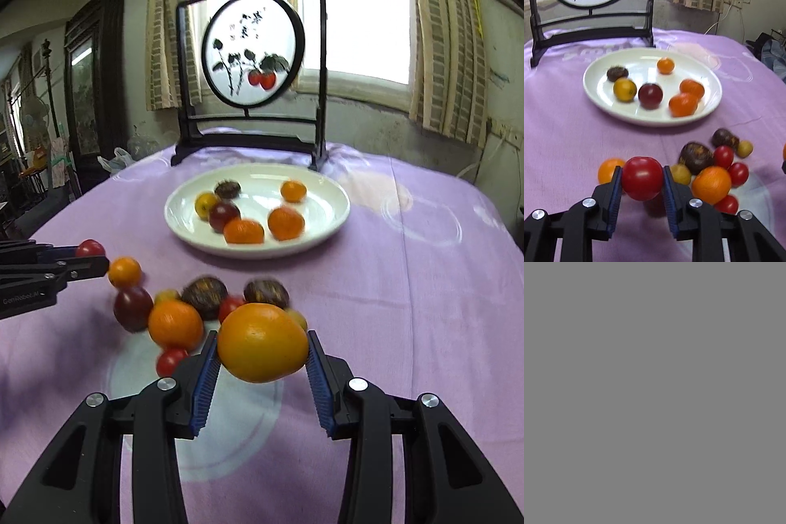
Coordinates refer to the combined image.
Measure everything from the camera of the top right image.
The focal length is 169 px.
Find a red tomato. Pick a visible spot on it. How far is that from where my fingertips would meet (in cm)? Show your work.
Where the fingertips would meet: pixel (641, 174), depth: about 13.1 cm
Red tomato: pixel (642, 178), depth: about 9.9 cm
Ahead = object depth - fingertip depth = 9.9 - 13.1 = -3.2 cm
Right of the fingertips: about 0.1 cm
Down from the fingertips: about -0.6 cm
Distance = sqrt(ahead^2 + right^2 + down^2) = sqrt((-3.2)^2 + 0.1^2 + (-0.6)^2) = 3.3 cm
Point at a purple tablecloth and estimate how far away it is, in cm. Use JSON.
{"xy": [535, 141], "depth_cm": 21.2}
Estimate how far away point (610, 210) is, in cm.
7.4
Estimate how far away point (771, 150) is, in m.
0.23
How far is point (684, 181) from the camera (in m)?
0.18
